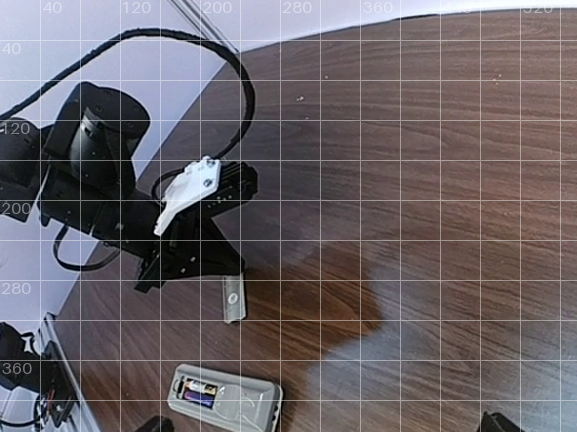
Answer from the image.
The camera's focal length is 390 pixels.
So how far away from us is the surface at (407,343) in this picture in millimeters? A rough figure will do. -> around 261 mm
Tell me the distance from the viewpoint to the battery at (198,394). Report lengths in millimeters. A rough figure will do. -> around 324 mm
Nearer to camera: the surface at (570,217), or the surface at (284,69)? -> the surface at (570,217)
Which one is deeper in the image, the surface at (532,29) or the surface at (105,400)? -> the surface at (105,400)
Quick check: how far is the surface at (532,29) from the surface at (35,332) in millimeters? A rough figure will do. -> around 1008 mm
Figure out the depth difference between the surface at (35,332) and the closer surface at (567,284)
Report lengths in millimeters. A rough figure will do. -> around 486 mm
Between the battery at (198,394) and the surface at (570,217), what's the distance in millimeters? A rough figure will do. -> around 343 mm
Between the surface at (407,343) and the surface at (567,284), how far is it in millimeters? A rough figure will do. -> around 122 mm
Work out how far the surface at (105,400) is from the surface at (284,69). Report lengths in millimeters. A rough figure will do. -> around 577 mm
